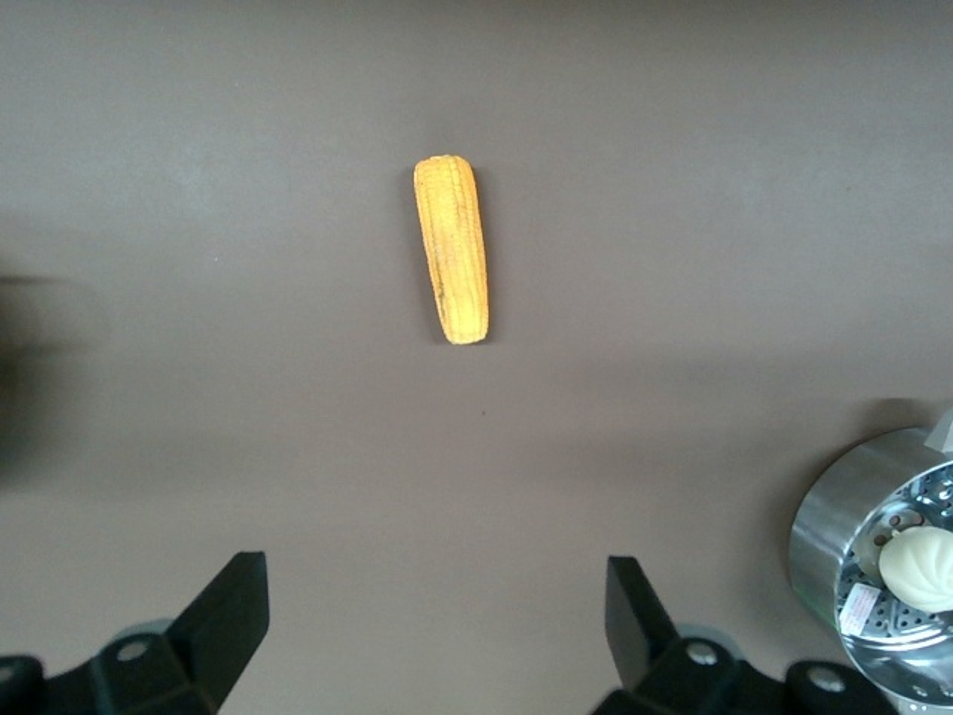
Based on the photo, the length of the corn seen at x=444, y=185 is estimated at 15.2 centimeters.
The breadth of the corn seen at x=444, y=185 is about 4.8 centimeters.
